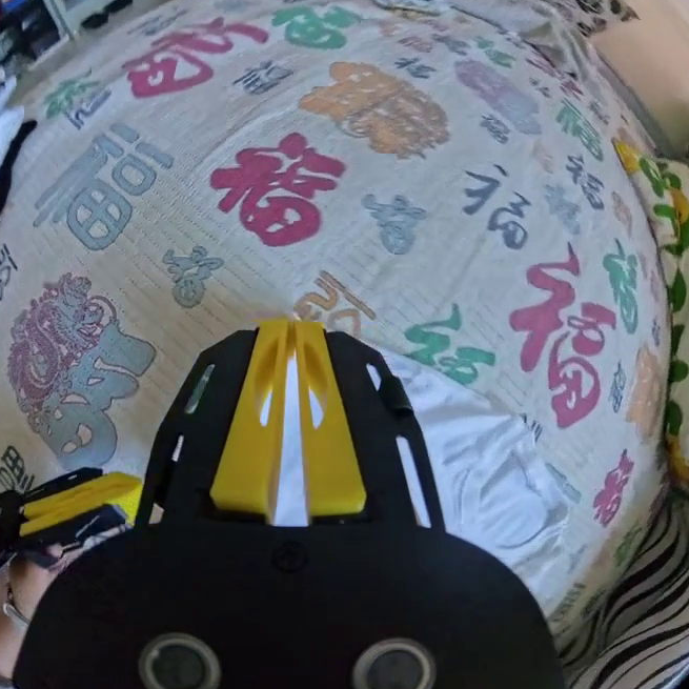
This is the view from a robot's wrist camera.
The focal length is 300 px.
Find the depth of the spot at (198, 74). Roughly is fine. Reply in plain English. It's roughly 0.26 meters from the lens.
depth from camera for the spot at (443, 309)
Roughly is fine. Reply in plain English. That's 0.30 meters.
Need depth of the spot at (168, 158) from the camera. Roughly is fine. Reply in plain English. Approximately 0.25 meters.
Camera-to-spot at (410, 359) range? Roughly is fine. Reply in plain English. The depth is 0.28 meters.
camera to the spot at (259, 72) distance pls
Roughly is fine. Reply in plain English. Estimated at 0.28 meters.
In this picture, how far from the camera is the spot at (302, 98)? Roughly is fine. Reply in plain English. 0.29 meters from the camera.
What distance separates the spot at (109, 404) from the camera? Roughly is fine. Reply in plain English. Somewhere near 0.22 meters.
